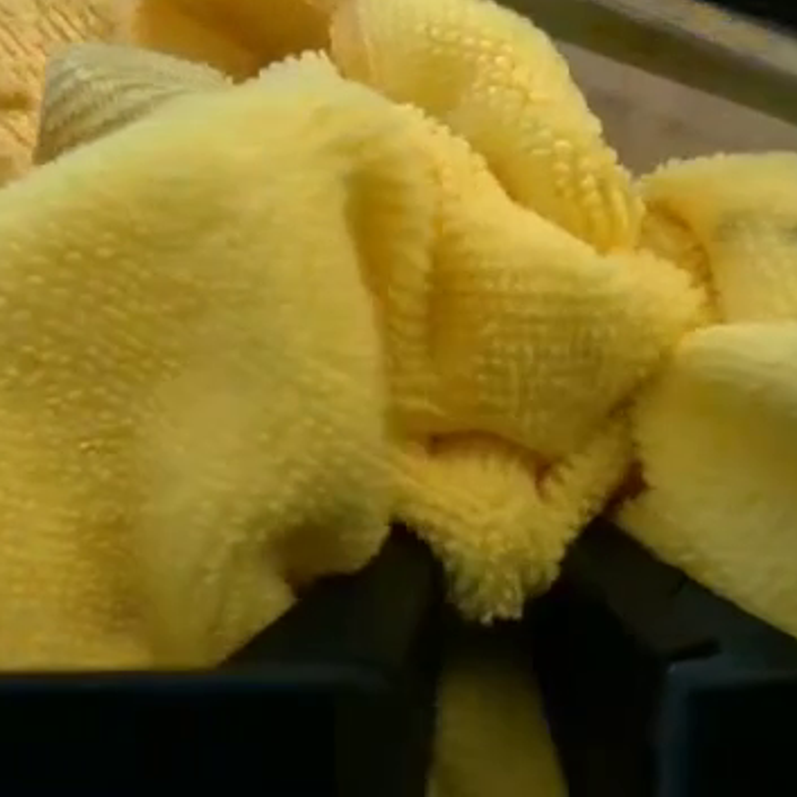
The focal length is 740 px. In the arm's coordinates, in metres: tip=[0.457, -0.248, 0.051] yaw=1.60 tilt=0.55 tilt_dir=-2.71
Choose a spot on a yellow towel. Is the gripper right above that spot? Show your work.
Yellow towel: pixel (251, 348)
Going straight down, the gripper lands at: (482, 518)
Error right in the image ≈ -0.014 m
Error up in the image ≈ 0.017 m
Image right, in the arm's axes = (cos(yaw), sin(yaw)) = (cos(1.60), sin(1.60)) = (-0.029, 1.000)
Image up, in the arm's axes = (-sin(yaw), cos(yaw)) = (-1.000, -0.029)
Move = error right * image right + error up * image up = -0.014 * (-0.029, 1.000) + 0.017 * (-1.000, -0.029) = (-0.017, -0.014) m
New position = tip + move = (0.457, -0.248) + (-0.017, -0.014) = (0.440, -0.262) m
Length of the move = sqrt((-0.017)^2 + (-0.014)^2) = 0.022 m
Lined up (within 0.02 m)? 0.022 >= 0.02, so no
